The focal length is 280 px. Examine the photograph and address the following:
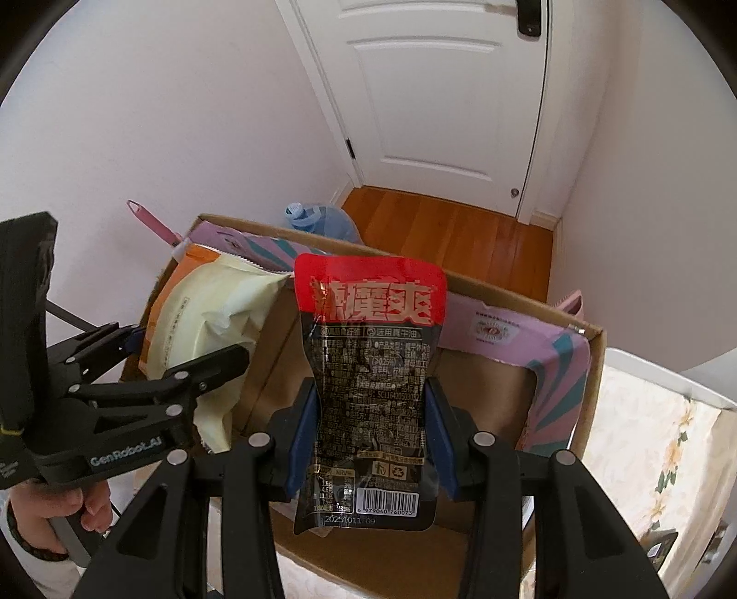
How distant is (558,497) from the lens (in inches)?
1.92

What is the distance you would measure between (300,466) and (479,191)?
49.00 inches

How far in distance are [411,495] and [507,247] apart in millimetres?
1162

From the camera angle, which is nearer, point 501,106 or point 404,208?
point 501,106

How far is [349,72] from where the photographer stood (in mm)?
733

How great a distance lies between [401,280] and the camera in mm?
112

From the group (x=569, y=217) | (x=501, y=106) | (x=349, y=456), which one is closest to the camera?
(x=349, y=456)

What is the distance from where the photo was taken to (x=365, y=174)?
1272mm

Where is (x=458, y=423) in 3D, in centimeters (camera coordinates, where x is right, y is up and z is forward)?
(2.9, -3.7, 8.5)

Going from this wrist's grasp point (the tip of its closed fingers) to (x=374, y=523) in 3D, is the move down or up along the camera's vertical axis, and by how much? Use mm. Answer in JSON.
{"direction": "down", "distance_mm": 49}

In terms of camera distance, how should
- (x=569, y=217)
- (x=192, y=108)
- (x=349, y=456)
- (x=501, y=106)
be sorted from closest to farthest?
1. (x=349, y=456)
2. (x=192, y=108)
3. (x=501, y=106)
4. (x=569, y=217)

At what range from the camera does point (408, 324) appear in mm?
110

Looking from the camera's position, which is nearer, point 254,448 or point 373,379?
point 254,448

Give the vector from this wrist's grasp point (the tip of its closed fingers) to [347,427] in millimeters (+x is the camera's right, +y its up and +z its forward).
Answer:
(-10, -11, -21)

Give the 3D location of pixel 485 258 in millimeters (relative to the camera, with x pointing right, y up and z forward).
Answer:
(466, 215, 1065)

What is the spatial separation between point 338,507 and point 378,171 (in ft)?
4.420

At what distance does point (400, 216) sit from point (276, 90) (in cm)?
77.0

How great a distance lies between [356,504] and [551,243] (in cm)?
125.9

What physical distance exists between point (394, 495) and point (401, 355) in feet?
0.193

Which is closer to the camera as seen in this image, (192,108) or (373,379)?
(373,379)

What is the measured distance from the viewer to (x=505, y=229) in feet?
3.577

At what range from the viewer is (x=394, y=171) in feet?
3.878

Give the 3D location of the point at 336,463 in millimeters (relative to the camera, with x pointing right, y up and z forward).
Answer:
(-14, -63, 105)

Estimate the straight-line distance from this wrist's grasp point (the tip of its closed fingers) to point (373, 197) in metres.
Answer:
1.321

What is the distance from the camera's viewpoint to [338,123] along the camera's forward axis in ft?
3.281

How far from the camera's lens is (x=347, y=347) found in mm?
111

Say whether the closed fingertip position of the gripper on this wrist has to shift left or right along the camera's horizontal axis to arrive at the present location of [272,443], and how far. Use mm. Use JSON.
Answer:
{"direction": "left", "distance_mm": 30}
